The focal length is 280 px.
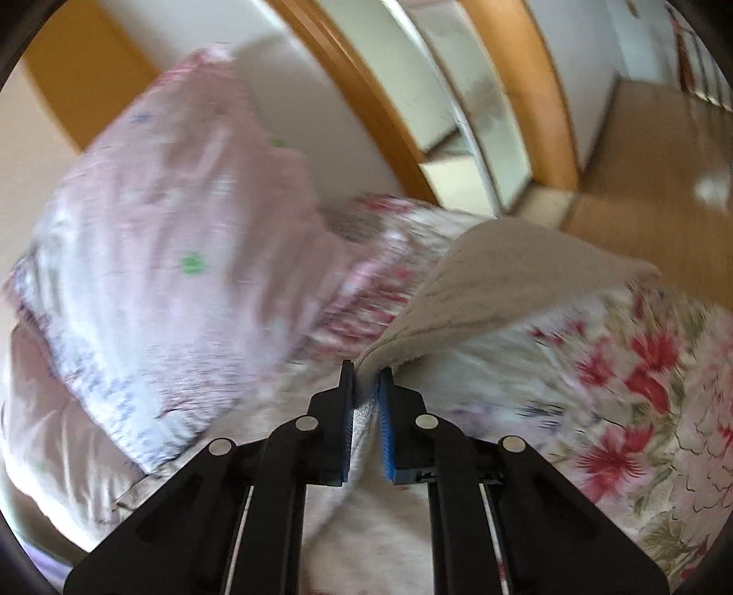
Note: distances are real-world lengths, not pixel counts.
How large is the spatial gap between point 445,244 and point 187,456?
0.375 metres

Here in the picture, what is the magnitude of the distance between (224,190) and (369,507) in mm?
277

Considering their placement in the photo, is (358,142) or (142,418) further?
(358,142)

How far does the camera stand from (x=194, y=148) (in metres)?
0.216

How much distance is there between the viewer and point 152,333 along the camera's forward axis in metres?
0.209

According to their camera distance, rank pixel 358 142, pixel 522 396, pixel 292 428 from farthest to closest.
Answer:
pixel 358 142 > pixel 522 396 > pixel 292 428

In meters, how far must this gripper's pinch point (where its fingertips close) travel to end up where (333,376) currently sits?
0.108

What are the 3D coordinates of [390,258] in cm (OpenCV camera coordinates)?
(2.4, -3.9, 27.6)

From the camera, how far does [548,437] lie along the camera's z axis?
0.113 metres

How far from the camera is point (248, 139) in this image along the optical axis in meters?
0.247

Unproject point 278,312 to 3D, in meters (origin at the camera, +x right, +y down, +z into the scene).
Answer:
(-0.078, 0.013, 0.244)

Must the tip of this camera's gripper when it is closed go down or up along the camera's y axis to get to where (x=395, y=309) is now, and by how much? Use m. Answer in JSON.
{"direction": "up", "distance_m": 0.027}

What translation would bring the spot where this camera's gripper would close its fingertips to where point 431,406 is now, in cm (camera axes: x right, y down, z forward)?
(4.1, 3.3, 3.8)

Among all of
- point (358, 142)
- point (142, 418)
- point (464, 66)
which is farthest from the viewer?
point (464, 66)

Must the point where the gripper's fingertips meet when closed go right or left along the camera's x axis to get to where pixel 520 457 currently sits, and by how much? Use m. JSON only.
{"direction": "right", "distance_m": 0.040}

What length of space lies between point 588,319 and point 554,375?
0.044 m

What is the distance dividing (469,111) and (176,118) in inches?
41.20

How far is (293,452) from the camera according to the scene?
0.063 m

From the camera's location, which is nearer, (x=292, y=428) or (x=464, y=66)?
(x=292, y=428)

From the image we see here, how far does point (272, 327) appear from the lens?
241 millimetres

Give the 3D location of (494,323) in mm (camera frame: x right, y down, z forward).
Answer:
(56, 11, 115)

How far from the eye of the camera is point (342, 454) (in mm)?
68

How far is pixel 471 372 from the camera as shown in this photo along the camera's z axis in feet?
0.547

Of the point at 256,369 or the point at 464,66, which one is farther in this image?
the point at 464,66

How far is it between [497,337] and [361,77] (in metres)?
0.450

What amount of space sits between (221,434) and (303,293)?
17.5 centimetres

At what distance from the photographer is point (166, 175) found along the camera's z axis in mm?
203
